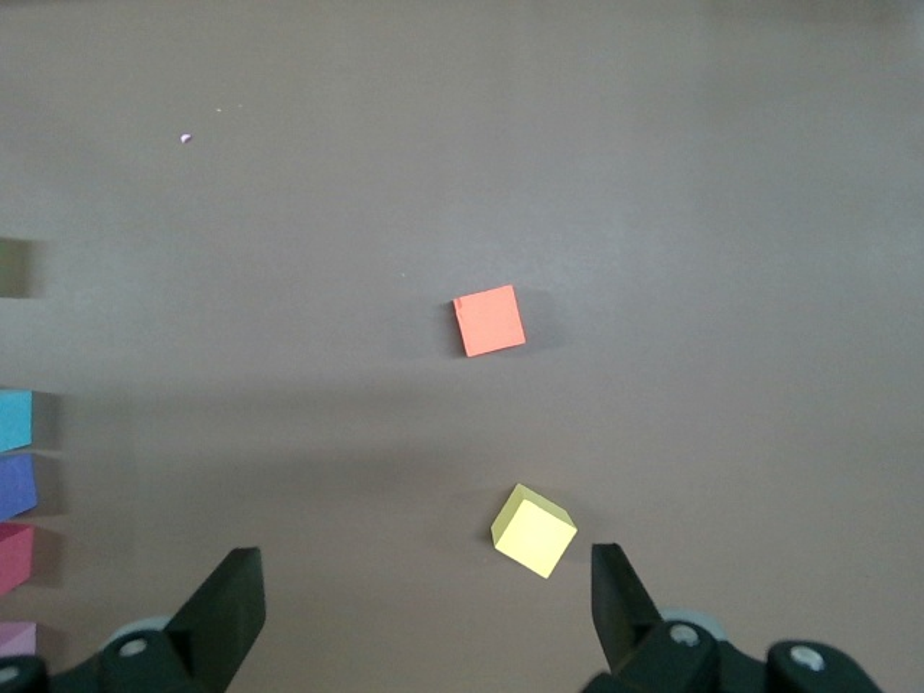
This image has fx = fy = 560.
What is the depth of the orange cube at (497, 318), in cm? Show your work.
Actual span ≈ 5.9 cm
Edges: (460, 328), (519, 313)
Span in pixels = √((519 - 460)² + (328 - 313)²) = 61 px
Distance = focal length · actual span / span in pixels = 560 · 5.9 / 61 = 54.2 cm
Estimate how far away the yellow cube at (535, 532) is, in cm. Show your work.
Actual span ≈ 7.4 cm
Edges: (501, 511), (564, 550)
Span in pixels = √((564 - 501)² + (550 - 511)²) = 74 px
Distance = focal length · actual span / span in pixels = 560 · 7.4 / 74 = 56.0 cm
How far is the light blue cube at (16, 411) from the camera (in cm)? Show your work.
Actual span ≈ 6.1 cm
Edges: (16, 390), (16, 448)
Span in pixels = 448 - 390 = 58 px
Distance = focal length · actual span / span in pixels = 560 · 6.1 / 58 = 58.9 cm
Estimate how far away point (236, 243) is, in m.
0.60
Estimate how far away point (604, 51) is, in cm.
59.8
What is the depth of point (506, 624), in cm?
62.8
